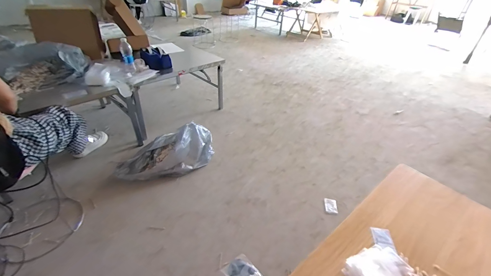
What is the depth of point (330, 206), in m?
1.340
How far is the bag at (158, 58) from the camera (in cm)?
167.1
